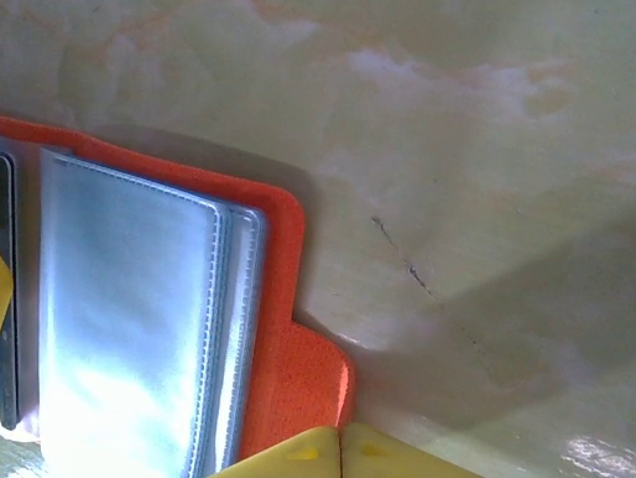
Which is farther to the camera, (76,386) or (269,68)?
(76,386)

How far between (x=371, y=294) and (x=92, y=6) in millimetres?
99

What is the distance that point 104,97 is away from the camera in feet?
0.416

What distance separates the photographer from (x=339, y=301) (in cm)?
10.8

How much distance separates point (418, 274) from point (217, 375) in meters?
0.052

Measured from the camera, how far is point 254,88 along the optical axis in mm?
108

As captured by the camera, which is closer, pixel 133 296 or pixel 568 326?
pixel 568 326

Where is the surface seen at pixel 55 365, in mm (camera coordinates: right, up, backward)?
(-72, -35, -131)

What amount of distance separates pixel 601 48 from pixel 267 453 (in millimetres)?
87

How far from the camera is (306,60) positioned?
10.2 centimetres

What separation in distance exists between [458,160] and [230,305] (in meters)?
0.057

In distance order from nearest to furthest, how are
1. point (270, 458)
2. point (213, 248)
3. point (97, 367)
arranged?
point (270, 458)
point (213, 248)
point (97, 367)

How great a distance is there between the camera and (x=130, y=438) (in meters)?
0.124

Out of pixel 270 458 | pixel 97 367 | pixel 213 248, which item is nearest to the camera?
pixel 270 458

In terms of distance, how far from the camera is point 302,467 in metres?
0.073

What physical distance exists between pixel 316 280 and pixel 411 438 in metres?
0.042

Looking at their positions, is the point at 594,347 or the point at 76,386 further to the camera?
the point at 76,386

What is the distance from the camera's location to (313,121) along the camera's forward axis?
104 mm

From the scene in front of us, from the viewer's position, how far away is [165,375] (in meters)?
0.114

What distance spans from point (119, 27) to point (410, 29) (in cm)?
7.3

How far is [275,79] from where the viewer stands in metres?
0.106

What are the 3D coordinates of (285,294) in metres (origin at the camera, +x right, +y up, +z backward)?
(-0.007, -0.013, -0.109)

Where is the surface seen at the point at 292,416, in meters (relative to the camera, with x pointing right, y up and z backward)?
(-0.006, -0.042, -0.112)
